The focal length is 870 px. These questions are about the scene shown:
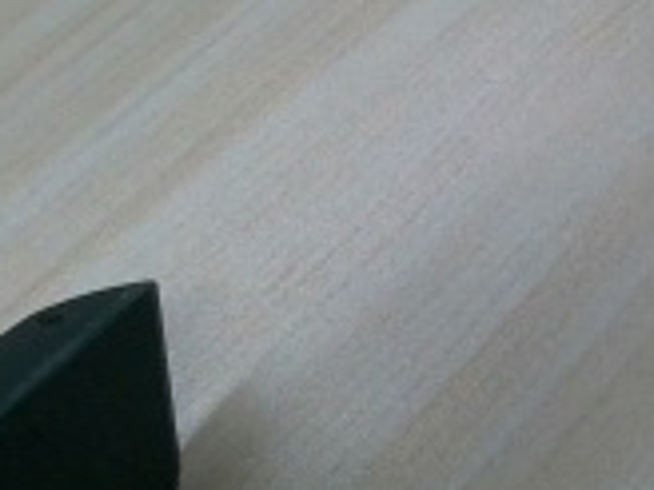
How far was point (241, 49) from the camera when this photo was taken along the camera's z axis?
132 mm

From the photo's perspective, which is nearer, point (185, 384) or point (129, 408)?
point (129, 408)

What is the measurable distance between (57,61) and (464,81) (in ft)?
0.194

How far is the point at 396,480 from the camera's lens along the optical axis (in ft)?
0.325

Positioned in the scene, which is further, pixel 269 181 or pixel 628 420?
pixel 269 181

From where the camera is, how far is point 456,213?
0.113 meters

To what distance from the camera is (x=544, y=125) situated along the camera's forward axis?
0.116 m

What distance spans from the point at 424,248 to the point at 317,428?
0.086 ft

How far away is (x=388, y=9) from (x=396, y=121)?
20 mm

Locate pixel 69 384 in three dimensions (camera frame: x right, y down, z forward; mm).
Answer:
(-19, 11, 72)

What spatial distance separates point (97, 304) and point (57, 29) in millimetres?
72

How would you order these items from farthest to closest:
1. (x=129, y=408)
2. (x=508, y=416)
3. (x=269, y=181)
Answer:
(x=269, y=181), (x=508, y=416), (x=129, y=408)

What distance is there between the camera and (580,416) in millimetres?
98

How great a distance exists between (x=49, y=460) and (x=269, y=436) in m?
0.038

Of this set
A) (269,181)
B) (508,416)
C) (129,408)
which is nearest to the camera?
(129,408)

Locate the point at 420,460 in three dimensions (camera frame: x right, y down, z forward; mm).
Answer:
(11, 25, 100)

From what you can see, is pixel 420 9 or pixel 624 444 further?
pixel 420 9

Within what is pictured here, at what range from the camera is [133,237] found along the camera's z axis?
12.1 centimetres

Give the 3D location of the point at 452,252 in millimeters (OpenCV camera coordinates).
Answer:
(16, 1, 110)

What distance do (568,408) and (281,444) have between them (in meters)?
0.034

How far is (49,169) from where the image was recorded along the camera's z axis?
128 millimetres

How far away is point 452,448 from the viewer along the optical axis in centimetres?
9.9

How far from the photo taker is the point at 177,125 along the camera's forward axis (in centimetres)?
12.8
